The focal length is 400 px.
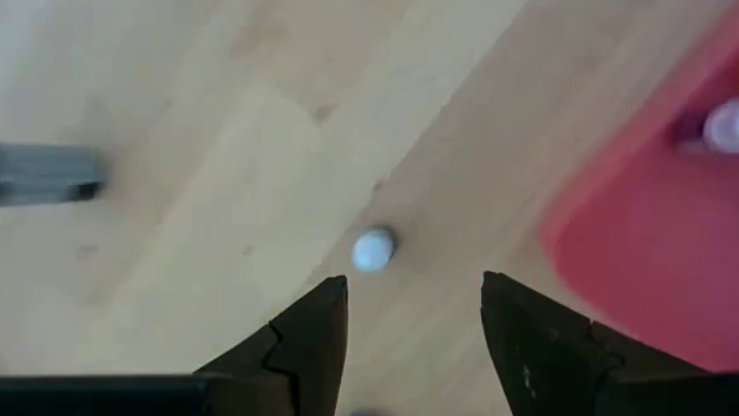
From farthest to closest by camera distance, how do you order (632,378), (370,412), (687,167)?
(370,412), (687,167), (632,378)

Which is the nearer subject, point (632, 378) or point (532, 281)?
point (632, 378)

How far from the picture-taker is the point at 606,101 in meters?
0.195

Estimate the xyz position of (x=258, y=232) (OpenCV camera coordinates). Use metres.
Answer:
(-0.065, 0.015, 0.236)

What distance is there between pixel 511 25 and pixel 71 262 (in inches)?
11.89

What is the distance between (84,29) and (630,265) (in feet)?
1.110

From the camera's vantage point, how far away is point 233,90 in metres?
0.232

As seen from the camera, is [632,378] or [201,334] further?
[201,334]

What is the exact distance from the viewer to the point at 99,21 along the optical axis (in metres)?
0.244

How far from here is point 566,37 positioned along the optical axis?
0.646ft

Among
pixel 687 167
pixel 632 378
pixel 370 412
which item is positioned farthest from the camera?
pixel 370 412

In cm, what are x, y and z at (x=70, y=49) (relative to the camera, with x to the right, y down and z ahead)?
(-18.5, -9.8, 25.0)

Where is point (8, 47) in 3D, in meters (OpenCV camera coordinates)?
(-0.230, -0.102, 0.258)

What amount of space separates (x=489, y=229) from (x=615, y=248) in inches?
2.47

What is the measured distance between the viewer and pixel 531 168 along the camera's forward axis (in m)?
0.204

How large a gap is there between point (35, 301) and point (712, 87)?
414mm

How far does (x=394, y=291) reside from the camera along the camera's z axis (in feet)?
0.730

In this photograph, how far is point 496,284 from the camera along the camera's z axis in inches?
3.74

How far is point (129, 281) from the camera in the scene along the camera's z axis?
0.255 metres

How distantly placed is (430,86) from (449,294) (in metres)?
0.112

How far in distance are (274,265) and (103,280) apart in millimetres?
120

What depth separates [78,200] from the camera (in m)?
0.243

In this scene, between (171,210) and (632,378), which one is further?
(171,210)
